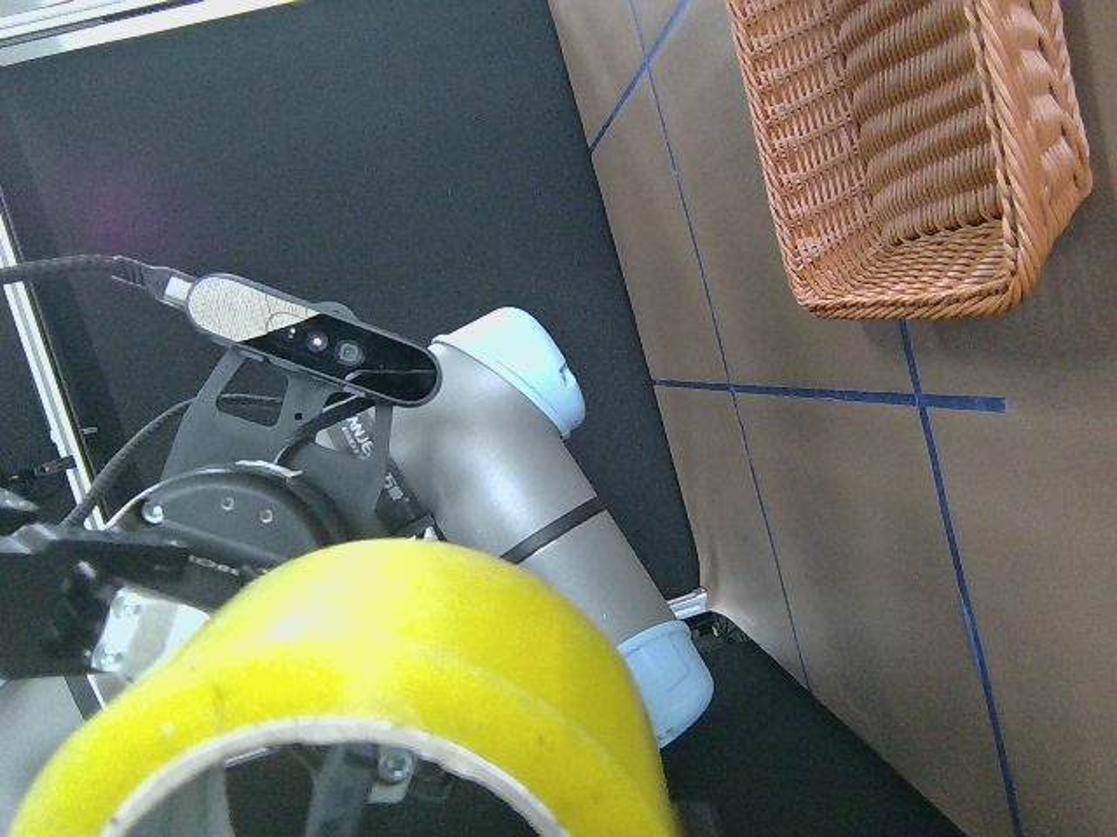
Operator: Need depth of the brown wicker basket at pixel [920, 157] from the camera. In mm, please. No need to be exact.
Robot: 490
